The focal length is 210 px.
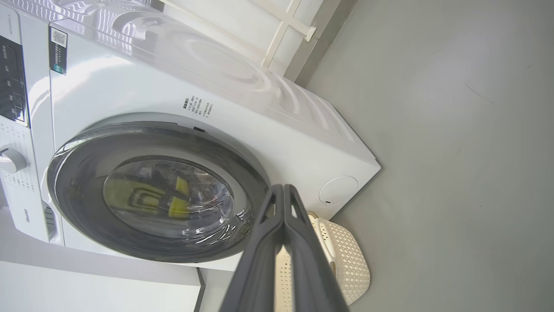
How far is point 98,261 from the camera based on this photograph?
130.9 centimetres

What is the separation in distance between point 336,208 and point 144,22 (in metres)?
0.641

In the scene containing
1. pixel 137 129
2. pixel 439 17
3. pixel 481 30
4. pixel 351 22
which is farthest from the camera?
pixel 351 22

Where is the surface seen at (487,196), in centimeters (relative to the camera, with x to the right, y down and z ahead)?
(33.5, 6.7, 32.4)

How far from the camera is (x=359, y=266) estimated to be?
1.510ft

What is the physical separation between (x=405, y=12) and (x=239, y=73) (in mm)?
552

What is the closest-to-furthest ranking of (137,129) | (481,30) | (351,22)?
1. (137,129)
2. (481,30)
3. (351,22)

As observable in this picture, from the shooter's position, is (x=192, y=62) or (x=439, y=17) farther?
(x=439, y=17)

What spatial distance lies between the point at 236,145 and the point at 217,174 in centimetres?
7.1

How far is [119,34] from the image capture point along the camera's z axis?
1.126ft

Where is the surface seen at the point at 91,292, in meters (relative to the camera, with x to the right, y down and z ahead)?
(-1.168, 0.872, 1.257)

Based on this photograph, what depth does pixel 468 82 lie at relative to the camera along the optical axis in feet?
1.328

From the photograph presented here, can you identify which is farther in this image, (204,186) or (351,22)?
(351,22)

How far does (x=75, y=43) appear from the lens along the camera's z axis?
28.4 cm

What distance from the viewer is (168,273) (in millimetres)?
1478

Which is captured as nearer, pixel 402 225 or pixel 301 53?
pixel 402 225

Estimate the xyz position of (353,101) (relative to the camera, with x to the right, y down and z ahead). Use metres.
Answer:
(0.263, -0.182, 0.725)

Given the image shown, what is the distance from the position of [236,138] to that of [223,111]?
60 mm

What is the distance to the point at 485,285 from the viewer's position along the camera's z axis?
0.289 metres

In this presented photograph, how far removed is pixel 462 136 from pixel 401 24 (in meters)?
0.437

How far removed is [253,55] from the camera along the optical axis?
3.521ft

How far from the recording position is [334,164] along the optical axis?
0.477 m

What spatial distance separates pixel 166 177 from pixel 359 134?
1.765 feet
